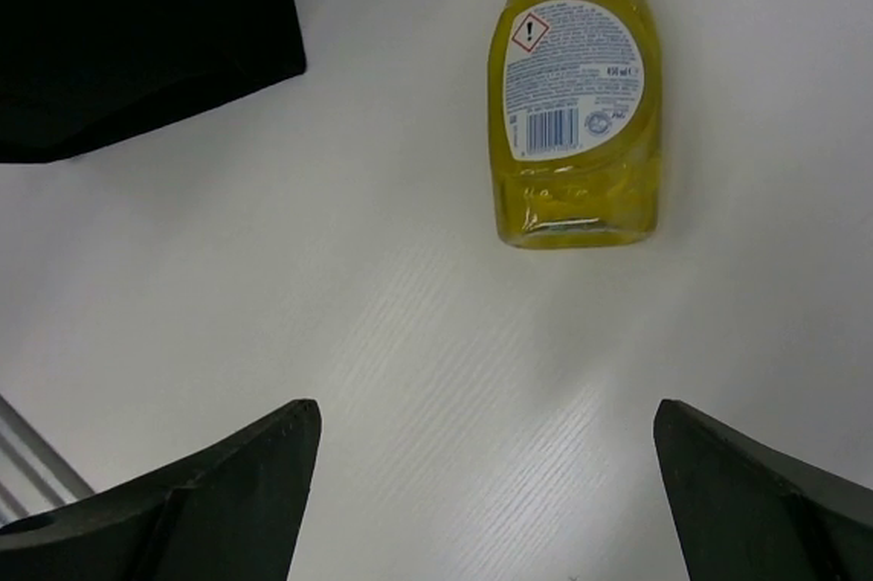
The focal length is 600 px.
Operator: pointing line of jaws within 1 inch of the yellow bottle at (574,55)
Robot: Nope.
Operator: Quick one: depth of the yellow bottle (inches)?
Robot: I'd estimate 11.9 inches.
